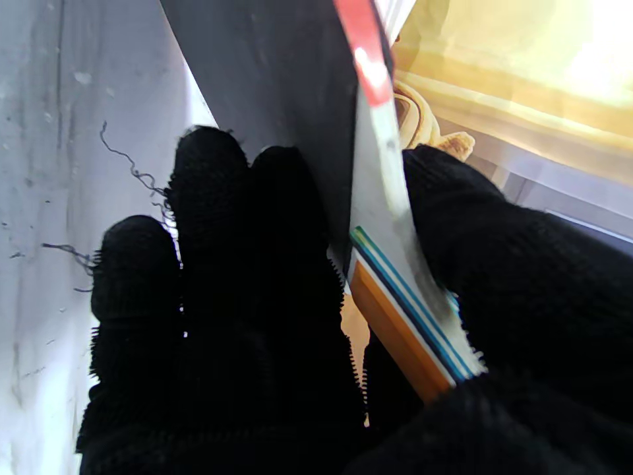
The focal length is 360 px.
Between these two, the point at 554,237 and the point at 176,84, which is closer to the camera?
the point at 554,237

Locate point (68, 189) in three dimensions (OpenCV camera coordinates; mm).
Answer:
(-110, -21, 159)

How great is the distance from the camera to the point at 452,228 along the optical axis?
0.241 ft

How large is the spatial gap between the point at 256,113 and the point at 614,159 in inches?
20.41

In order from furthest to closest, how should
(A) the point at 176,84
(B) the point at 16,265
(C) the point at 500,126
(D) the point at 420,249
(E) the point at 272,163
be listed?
(C) the point at 500,126, (A) the point at 176,84, (B) the point at 16,265, (E) the point at 272,163, (D) the point at 420,249

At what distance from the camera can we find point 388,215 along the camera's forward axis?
78mm

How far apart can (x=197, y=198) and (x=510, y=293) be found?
0.233ft

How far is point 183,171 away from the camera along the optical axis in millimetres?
91

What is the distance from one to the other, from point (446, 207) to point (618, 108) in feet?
1.82

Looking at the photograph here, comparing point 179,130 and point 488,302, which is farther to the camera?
point 179,130

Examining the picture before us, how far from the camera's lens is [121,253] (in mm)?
88

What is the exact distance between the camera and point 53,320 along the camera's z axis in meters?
0.18

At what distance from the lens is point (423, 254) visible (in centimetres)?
8.0

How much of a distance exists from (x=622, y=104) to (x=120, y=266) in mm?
609

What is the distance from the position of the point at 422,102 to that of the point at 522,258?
0.53 meters

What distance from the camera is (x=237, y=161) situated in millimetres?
94

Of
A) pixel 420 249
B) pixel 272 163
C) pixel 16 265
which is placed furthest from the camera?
pixel 16 265

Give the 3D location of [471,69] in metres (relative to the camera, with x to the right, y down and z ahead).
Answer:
(0.226, -0.245, 0.523)

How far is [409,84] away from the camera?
54.6cm

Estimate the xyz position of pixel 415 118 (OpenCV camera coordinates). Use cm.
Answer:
(14.6, -17.5, 52.9)

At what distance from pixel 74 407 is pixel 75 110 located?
0.18 m

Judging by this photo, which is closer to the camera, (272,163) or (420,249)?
(420,249)

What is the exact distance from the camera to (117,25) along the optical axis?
0.15 metres
